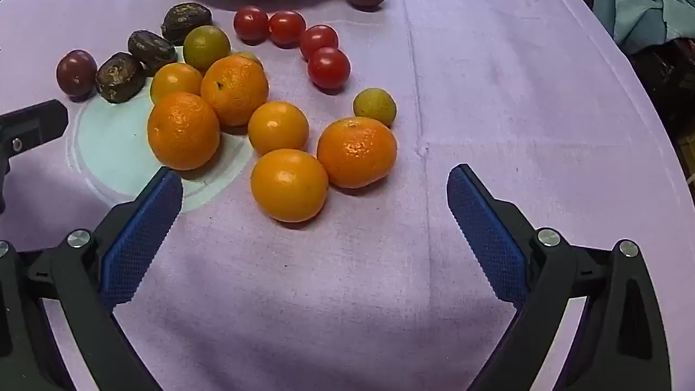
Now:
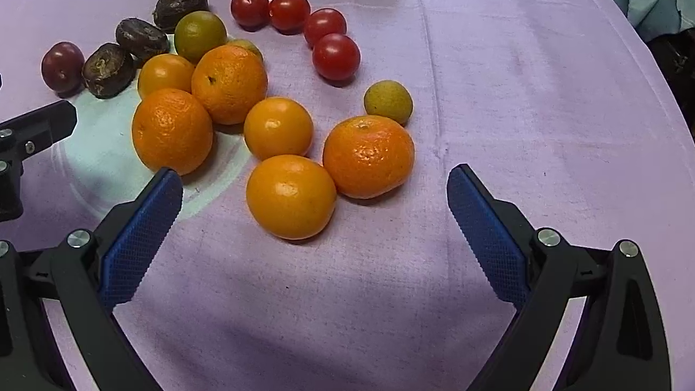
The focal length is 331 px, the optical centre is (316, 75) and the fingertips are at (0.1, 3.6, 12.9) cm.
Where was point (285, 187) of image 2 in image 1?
[286, 174]
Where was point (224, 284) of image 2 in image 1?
[229, 263]
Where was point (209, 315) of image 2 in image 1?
[217, 292]
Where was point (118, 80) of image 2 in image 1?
[130, 86]
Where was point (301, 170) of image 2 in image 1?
[299, 161]
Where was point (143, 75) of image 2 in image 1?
[156, 81]
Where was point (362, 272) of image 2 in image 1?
[352, 252]
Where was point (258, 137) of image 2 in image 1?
[261, 135]
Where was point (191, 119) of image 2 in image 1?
[202, 118]
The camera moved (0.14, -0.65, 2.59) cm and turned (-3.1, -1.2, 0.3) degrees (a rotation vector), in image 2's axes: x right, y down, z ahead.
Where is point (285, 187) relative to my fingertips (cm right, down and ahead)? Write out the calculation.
Match in image 1: (286, 174)
Lens distortion: small
Without the rotation = (286, 174) rotated by (3.1, 1.2, -0.3) degrees = (294, 155)
Disparity in y = 155 − 187 = -32 px
Pixels from centre = 155 − 75 = 80 px
Depth = (focal length × move down − pixels from centre × move ahead) / disparity = (331 × (-0.65) − 80 × 2.59) / (-32) = (-215.15 − 207.2) / (-32) = -422.35 / (-32) = 13.2 cm
Right of the camera ≈ -1.3 cm
Down from the camera ≈ 4.7 cm
From the fingertips = (right, down, depth) − fingertips = (-1.3, 4.7, 13.2) − (0.1, 3.6, 12.9) = (-1.4, 1.1, 0.3) cm
Would closing now pinch that exact spot? maybe
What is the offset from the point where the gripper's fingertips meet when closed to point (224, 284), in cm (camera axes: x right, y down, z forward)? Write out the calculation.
Match in image 1: (229, 263)
Lens distortion: too large to triangulate
Estimated depth ≈ 12.4 cm
Right of the camera ≈ -4.2 cm
Down from the camera ≈ 9.5 cm
From the fingertips = (right, down, depth) − fingertips = (-4.2, 9.5, 12.4) − (0.1, 3.6, 12.9) = (-4.3, 5.9, -0.5) cm
Would closing now pinch that exact spot? no
